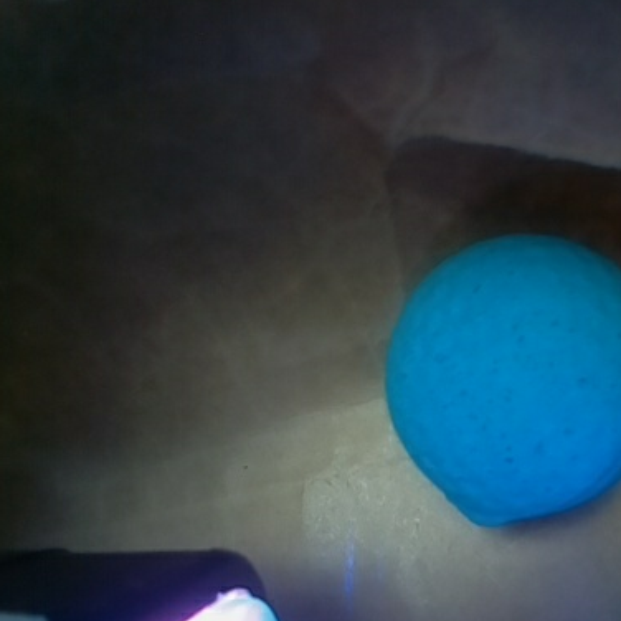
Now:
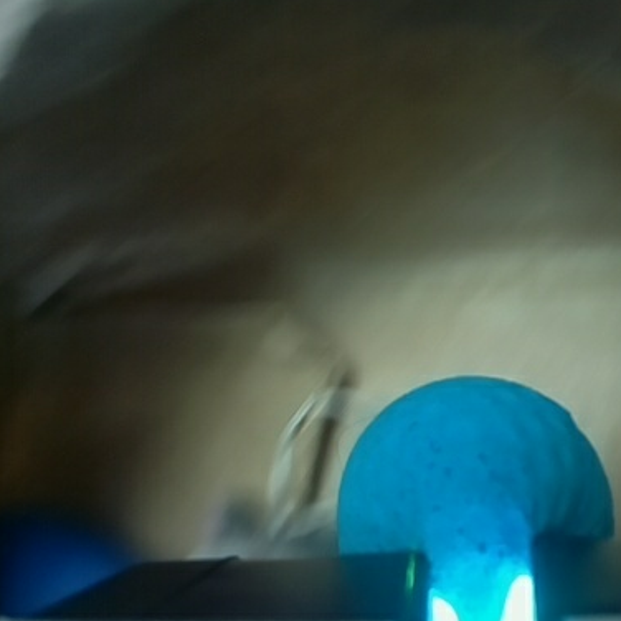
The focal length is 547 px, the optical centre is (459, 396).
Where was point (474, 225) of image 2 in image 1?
[300, 373]
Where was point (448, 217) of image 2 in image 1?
[257, 369]
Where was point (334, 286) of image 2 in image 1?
[113, 500]
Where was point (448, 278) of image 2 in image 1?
[279, 455]
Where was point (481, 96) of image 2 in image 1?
[246, 192]
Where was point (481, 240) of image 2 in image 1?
[315, 391]
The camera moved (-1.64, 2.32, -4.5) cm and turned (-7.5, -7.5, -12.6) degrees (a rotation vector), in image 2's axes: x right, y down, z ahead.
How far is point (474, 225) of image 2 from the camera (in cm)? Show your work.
Same point in image 1: (300, 373)
Lens distortion: small
Without the rotation = (300, 373) rotated by (7.5, 7.5, 12.6) degrees = (389, 276)
Shift in x = 389 - 474 = -85 px
Pixels from centre = 389 - 459 = -70 px
Depth = (focal length * move right - pixels from centre * move ahead) / shift = (547 * (-1.64) - (-70) * (-4.5)) / (-85) = (-897.08 - 315) / (-85) = -1212.08 / (-85) = 14.3 cm
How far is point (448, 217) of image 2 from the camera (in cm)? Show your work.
Same point in image 1: (257, 369)
Lens distortion: small
Without the rotation = (257, 369) rotated by (7.5, 7.5, 12.6) degrees = (350, 264)
Shift in x = 350 - 448 = -98 px
Pixels from centre = 350 - 459 = -109 px
Depth = (focal length * move right - pixels from centre * move ahead) / shift = (547 * (-1.64) - (-109) * (-4.5)) / (-98) = (-897.08 - 490.5) / (-98) = -1387.58 / (-98) = 14.2 cm
